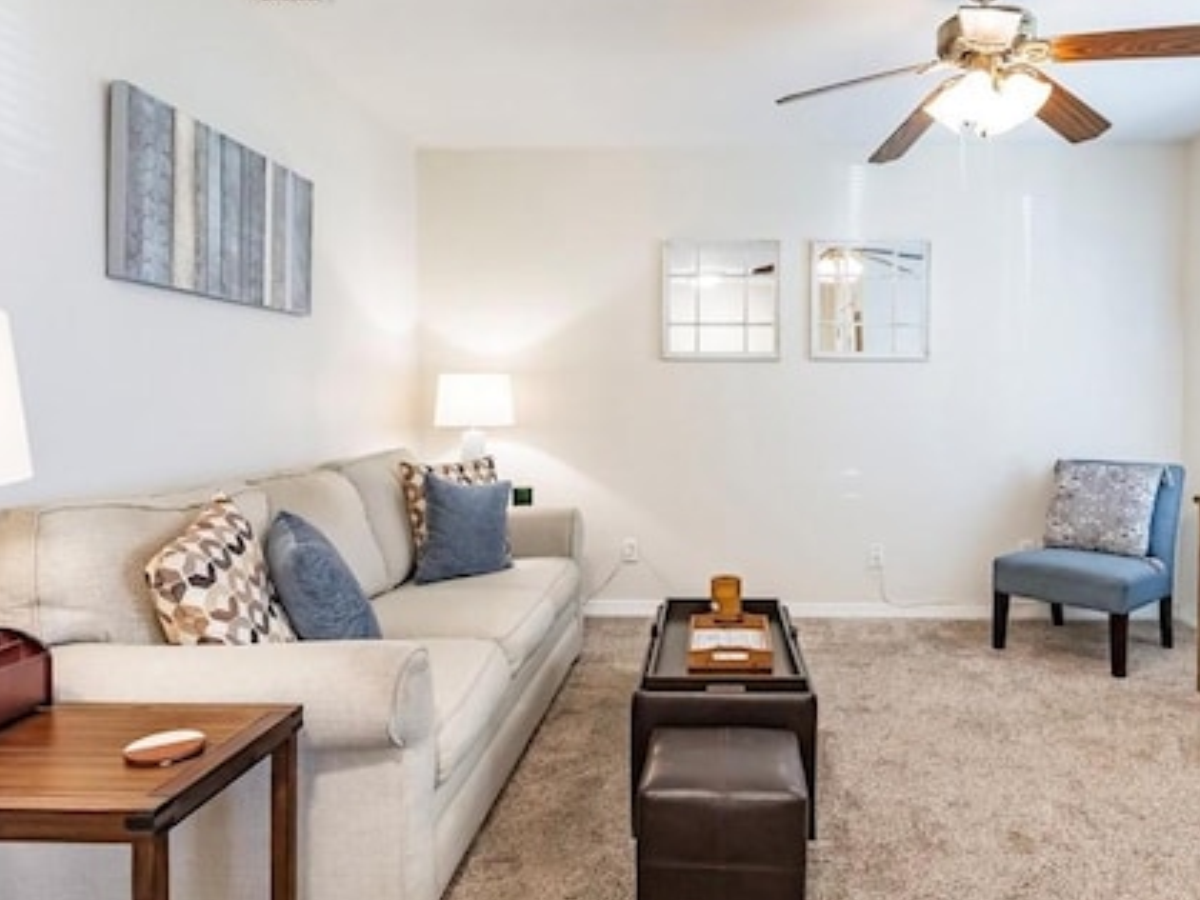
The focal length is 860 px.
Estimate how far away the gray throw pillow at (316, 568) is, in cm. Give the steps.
Edges: (279, 511), (344, 640)
True span ≈ 36.6 cm
Apparent span = √((344 − 279)² + (640 − 511)²) = 144 px
Distance = focal length × true span ÷ apparent span = 860 × 36.6 ÷ 144 = 218.6 cm
